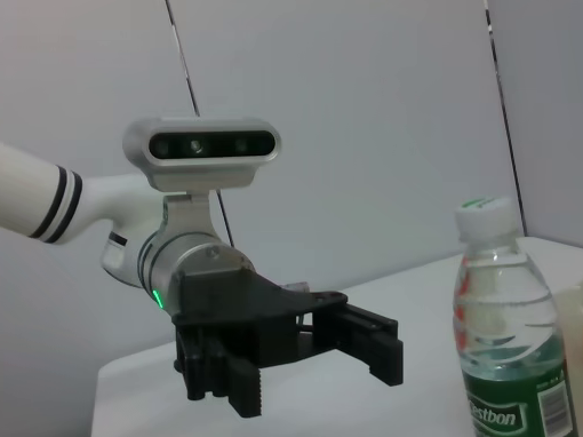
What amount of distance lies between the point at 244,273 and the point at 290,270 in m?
0.45

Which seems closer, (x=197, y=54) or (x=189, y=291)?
(x=189, y=291)

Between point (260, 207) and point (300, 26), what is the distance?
223 millimetres

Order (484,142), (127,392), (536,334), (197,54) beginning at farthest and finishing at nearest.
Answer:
(484,142) > (197,54) > (127,392) > (536,334)

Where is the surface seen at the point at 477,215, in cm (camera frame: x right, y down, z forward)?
(10.3, -0.2, 38.3)

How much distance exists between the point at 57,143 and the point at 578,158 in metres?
0.59

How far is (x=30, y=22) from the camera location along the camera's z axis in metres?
0.76

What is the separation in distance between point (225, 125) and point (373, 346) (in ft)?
0.51

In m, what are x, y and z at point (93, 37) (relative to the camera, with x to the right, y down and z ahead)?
(-0.220, -0.201, 0.783)

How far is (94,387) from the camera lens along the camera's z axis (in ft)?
2.77

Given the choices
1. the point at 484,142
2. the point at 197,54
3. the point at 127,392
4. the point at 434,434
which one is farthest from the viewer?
the point at 484,142

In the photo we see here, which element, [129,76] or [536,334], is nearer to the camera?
[536,334]

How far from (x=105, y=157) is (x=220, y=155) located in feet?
1.40

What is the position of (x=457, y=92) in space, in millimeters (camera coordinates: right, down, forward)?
(216, -164, 902)

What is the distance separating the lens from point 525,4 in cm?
81.3

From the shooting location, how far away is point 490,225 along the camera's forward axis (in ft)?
1.26

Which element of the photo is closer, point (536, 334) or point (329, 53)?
point (536, 334)

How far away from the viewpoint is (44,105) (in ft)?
2.56

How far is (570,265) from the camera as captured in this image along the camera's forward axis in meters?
0.78

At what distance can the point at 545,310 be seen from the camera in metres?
0.38

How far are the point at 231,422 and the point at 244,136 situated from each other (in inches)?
11.19

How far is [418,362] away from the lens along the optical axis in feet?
2.04

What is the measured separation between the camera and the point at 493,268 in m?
0.39
